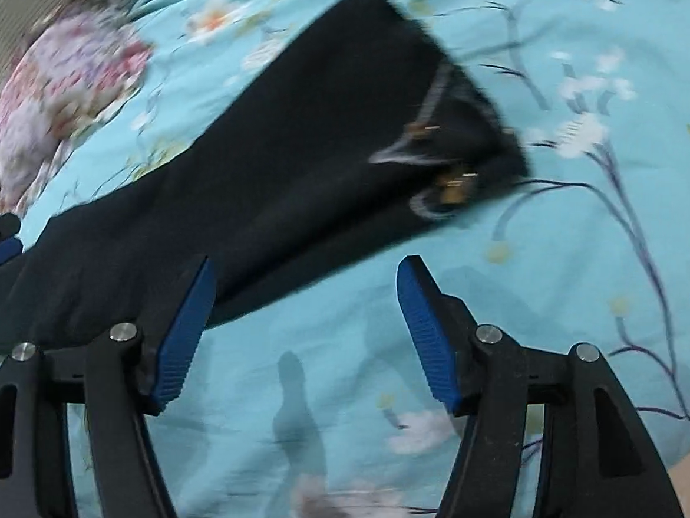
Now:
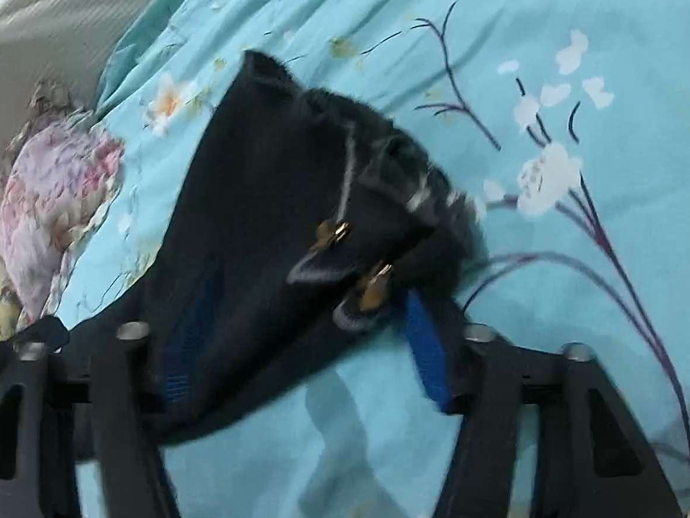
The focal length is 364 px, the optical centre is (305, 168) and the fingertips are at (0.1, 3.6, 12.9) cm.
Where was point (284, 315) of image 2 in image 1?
[366, 189]
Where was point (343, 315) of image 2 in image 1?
[421, 205]
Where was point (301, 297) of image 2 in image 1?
[385, 176]
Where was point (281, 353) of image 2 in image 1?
[351, 229]
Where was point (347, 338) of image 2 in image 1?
[420, 224]
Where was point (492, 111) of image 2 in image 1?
[544, 82]
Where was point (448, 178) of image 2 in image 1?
[503, 119]
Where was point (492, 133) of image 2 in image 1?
[543, 96]
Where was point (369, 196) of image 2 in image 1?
[458, 110]
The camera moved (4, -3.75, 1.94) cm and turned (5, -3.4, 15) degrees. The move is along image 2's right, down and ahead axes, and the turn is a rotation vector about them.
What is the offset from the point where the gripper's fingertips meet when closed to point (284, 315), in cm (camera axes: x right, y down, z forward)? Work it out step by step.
Same point in image 1: (366, 189)
Lens distortion: small
Without the rotation = (366, 189) rotated by (-5, 3.4, -15) degrees = (396, 201)
Parallax in y = 201 − 315 = -114 px
Pixels from centre = 201 − 168 = 33 px
Depth = (focal length × move down − pixels from centre × move ahead) ÷ parallax = (364 × (-3.75) − 33 × 1.94) ÷ (-114) = (-1365 − 64.02) ÷ (-114) = -1429.02 ÷ (-114) = 12.5 cm
Right of the camera ≈ -0.8 cm
Down from the camera ≈ 5.4 cm
Offset = (right, down, depth) − fingertips = (-0.8, 5.4, 12.5) − (0.1, 3.6, 12.9) = (-0.9, 1.8, -0.4) cm
Between the fingers? maybe
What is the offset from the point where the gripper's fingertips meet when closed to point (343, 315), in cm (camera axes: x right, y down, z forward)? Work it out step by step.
Same point in image 1: (421, 205)
Lens distortion: small
Without the rotation = (421, 205) rotated by (-5, 3.4, -15) degrees = (456, 203)
Parallax in x = 456 − 343 = 113 px
Pixels from centre = 456 − 305 = 151 px
Depth = (focal length × move right − pixels from centre × move ahead) ÷ parallax = (364 × 4 − 151 × 1.94) ÷ 113 = (1456 − 292.94) ÷ 113 = 1163.06 ÷ 113 = 10.3 cm
Right of the camera ≈ 1.2 cm
Down from the camera ≈ 4.5 cm
Offset = (right, down, depth) − fingertips = (1.2, 4.5, 10.3) − (0.1, 3.6, 12.9) = (1.1, 0.9, -2.6) cm
Between the fingers? maybe
